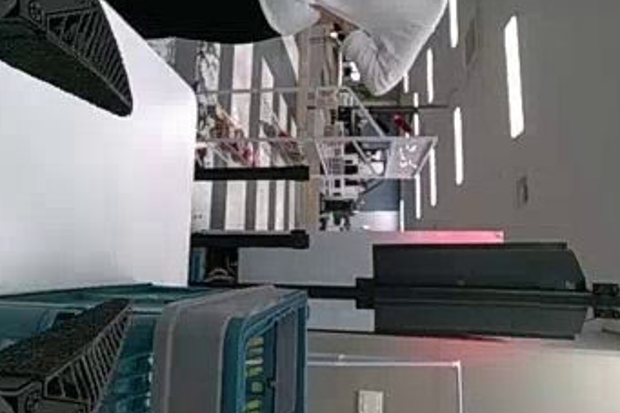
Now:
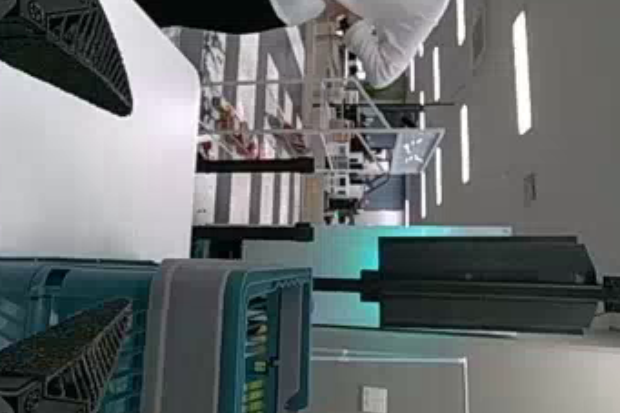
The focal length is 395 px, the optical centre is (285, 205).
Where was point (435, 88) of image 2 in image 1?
[429, 90]
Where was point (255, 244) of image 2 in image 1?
[251, 252]
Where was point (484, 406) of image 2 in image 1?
[478, 409]
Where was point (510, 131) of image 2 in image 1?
[503, 134]
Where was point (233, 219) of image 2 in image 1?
[229, 224]
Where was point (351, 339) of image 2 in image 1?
[347, 343]
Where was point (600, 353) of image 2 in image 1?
[592, 356]
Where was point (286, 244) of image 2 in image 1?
[282, 252]
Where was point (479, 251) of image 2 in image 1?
[471, 259]
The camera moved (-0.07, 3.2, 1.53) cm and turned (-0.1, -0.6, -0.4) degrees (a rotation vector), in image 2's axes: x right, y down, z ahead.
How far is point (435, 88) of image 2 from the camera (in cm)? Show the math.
In image 1: (429, 90)
Lens distortion: small
Corrected for the turn = (429, 90) rotated by (0.1, 0.6, 0.4) degrees = (435, 90)
Shift in y = 90 - 88 = 2 px, too small to triangulate
Depth ≈ 585.8 cm
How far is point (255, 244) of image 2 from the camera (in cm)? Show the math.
In image 1: (251, 252)
Lens distortion: small
Corrected for the turn = (251, 252) rotated by (0.1, 0.6, 0.4) degrees = (255, 251)
Shift in y = 251 - 244 = 7 px, too small to triangulate
Depth ≈ 234.1 cm
